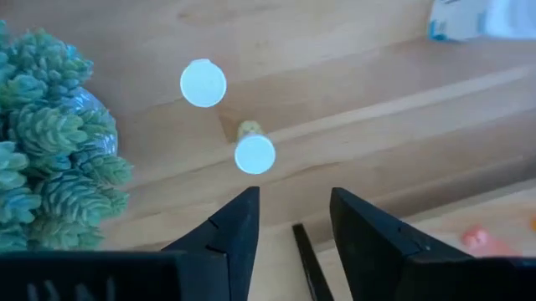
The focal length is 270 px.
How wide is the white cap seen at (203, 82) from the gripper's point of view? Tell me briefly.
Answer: The white cap seen at (203, 82): about 1.0 inches.
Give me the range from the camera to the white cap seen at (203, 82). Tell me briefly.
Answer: 6.1 inches from the camera.
